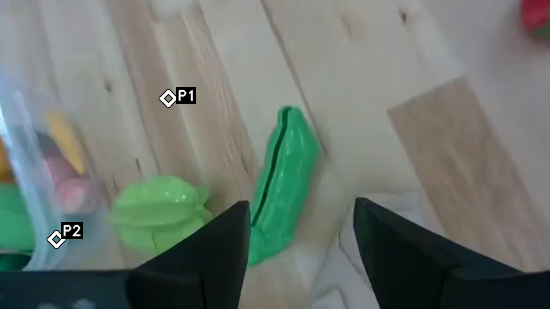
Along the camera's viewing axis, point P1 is 231 mm out.
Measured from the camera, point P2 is 167 mm away.
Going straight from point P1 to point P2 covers 121 mm.
